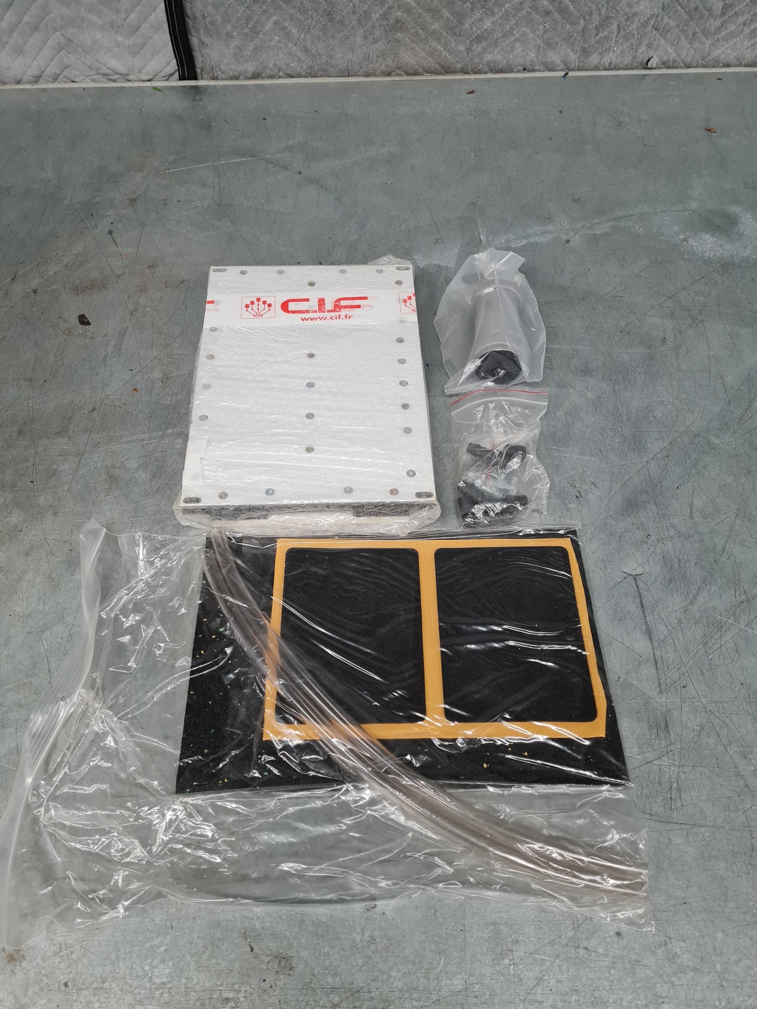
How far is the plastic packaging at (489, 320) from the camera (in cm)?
81.3
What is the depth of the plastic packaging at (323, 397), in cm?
75.0
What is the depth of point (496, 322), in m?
0.786
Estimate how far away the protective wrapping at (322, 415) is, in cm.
75.0
